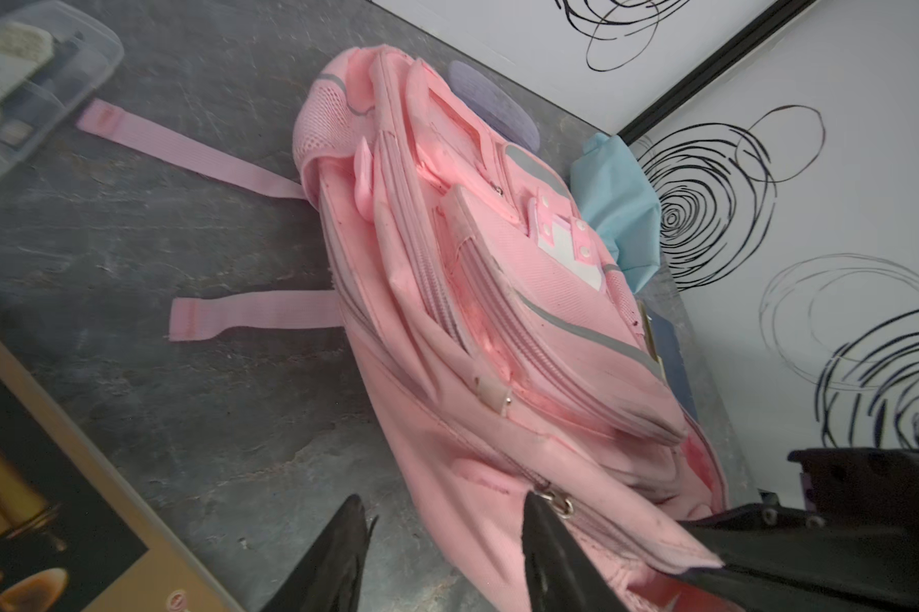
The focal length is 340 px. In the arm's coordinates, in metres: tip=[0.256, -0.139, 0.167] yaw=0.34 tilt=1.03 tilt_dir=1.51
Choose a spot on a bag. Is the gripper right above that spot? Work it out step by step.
Bag: at (482, 302)
Spot straight below the gripper: (299, 499)
Error right in the picture ≈ 0.029 m
Error up in the picture ≈ 0.073 m
Picture right, in the arm's axes = (cos(yaw), sin(yaw)) = (cos(0.34), sin(0.34)) = (0.943, 0.333)
Picture up, in the arm's axes = (-sin(yaw), cos(yaw)) = (-0.333, 0.943)
Move = error right × picture right + error up × picture up = 0.029 × (0.943, 0.333) + 0.073 × (-0.333, 0.943) = (0.003, 0.078) m
New position = tip + move = (0.256, -0.139) + (0.003, 0.078) = (0.259, -0.061) m
Distance to move = √(0.003² + 0.078²) = 0.078 m
Lined up (within 0.02 m)? 0.078 ≥ 0.02, so no
